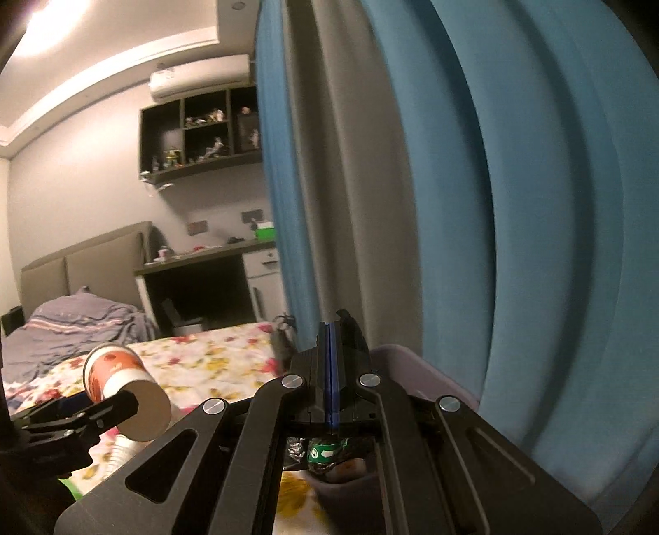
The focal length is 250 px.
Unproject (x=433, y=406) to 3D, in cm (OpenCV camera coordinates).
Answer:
(3.3, 4.4, 6.8)

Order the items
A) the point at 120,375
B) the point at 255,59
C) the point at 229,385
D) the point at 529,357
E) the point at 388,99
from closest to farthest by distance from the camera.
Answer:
the point at 120,375 < the point at 529,357 < the point at 388,99 < the point at 229,385 < the point at 255,59

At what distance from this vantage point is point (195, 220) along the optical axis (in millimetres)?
1802

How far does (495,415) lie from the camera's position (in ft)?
0.642

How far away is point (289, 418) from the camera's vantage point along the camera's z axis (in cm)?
6.9

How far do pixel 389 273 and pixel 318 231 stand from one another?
166 millimetres

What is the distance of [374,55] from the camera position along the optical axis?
29.7 cm

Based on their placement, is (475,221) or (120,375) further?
(475,221)

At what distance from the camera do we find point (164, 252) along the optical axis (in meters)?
1.409

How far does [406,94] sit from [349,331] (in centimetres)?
30.1

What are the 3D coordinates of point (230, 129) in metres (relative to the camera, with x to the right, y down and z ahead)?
(-0.688, -0.991, 1.509)

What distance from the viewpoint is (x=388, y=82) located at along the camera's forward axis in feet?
1.011

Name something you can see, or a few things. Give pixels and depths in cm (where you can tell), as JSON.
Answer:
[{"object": "purple bin", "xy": [412, 366], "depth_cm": 38.9}, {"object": "crumpled wrapper", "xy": [325, 453]}]

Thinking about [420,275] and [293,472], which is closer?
[293,472]

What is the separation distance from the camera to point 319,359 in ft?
0.302

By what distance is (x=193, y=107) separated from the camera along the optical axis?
1457 mm

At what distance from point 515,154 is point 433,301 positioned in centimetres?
22.7
